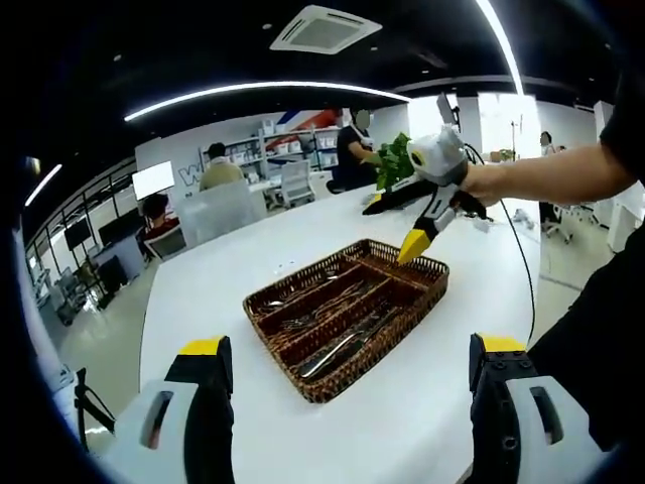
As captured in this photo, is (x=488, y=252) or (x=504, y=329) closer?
(x=504, y=329)

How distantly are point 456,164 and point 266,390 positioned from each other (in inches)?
16.27

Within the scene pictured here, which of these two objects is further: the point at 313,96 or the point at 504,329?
the point at 313,96

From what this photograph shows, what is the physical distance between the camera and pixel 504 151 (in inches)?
107.43

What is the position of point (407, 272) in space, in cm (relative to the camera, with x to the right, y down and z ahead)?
(14.9, 5.7, 47.2)

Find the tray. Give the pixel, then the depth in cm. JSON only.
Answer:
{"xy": [332, 388], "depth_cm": 23.1}

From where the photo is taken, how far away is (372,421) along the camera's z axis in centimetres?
19.4

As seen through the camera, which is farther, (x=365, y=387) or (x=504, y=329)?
(x=504, y=329)

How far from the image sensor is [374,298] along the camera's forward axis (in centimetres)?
37.8

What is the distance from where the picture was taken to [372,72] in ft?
11.173

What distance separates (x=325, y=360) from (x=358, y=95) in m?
6.105

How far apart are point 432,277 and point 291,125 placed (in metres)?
5.604

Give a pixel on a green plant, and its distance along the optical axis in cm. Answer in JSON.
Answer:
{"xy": [396, 161], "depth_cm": 73.9}

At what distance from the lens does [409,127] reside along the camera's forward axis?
16.079 ft

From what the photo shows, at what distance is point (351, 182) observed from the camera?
1.774 m

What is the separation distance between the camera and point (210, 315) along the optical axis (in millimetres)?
417

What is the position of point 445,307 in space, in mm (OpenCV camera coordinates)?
(195, 112, 358)

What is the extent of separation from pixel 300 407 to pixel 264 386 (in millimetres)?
69

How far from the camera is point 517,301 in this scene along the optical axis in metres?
0.314

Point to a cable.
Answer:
[527, 272]
